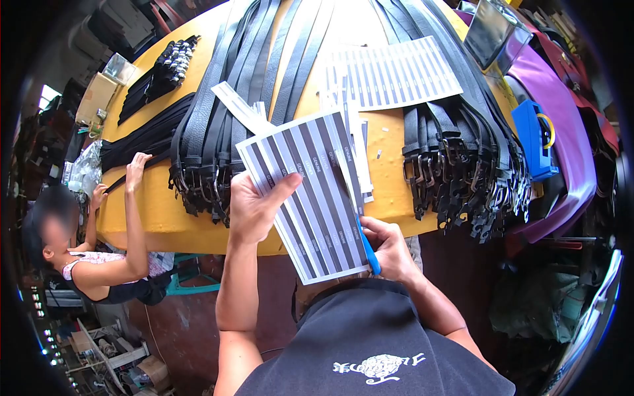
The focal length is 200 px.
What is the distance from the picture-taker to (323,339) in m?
0.297

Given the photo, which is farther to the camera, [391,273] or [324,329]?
[324,329]

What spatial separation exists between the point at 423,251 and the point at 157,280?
1.453m

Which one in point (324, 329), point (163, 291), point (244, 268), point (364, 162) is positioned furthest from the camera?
point (163, 291)

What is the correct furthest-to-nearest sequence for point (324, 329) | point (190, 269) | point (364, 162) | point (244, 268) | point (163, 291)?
point (190, 269), point (163, 291), point (364, 162), point (324, 329), point (244, 268)

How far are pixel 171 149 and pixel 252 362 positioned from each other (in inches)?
18.48

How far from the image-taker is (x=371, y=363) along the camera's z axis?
8.49 inches

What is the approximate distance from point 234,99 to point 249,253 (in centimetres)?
38.0

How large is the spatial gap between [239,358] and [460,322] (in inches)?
15.59

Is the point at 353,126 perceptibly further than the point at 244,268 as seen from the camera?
Yes

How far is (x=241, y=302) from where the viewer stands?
27.6 centimetres

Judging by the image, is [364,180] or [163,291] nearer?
[364,180]

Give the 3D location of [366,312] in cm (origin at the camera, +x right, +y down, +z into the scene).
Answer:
(9.4, 22.1, 36.1)

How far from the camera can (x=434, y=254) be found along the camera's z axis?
1108mm

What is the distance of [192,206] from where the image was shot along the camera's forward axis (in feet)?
1.429

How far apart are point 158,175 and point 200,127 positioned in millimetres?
282

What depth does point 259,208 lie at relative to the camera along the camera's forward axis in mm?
213

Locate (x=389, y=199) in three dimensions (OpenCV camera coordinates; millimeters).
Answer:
(135, -7, 383)

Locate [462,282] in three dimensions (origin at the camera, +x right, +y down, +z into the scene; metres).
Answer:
(1.042, 0.578, 1.137)

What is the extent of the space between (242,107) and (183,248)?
0.437m

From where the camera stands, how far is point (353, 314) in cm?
36.6

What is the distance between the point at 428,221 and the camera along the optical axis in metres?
0.389

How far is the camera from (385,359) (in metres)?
0.215
